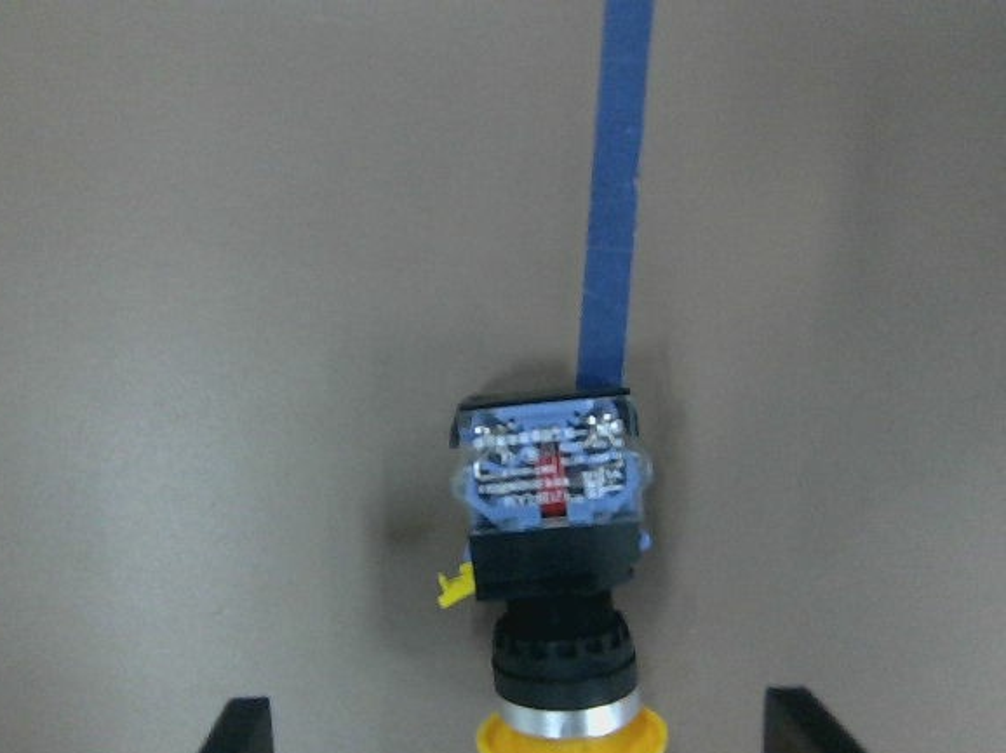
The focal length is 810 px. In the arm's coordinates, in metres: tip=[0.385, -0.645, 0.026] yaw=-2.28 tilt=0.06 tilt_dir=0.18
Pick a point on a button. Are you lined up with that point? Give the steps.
Button: at (556, 574)
Where the gripper would land: (512, 709)
Gap right in the image: about 0.009 m
Gap up in the image: about 0.028 m
Image right, in the arm's axes = (cos(yaw), sin(yaw)) = (cos(-2.28), sin(-2.28)) = (-0.651, -0.759)
Image up, in the arm's axes = (-sin(yaw), cos(yaw)) = (0.759, -0.651)
Move = gap right * image right + gap up * image up = 0.009 * (-0.651, -0.759) + 0.028 * (0.759, -0.651) = (0.015, -0.025) m
New position = tip + move = (0.385, -0.645) + (0.015, -0.025) = (0.400, -0.670) m
Distance to move = sqrt(0.015^2 + (-0.025)^2) = 0.029 m
Lined up (within 0.02 m)? 0.029 >= 0.02, so no
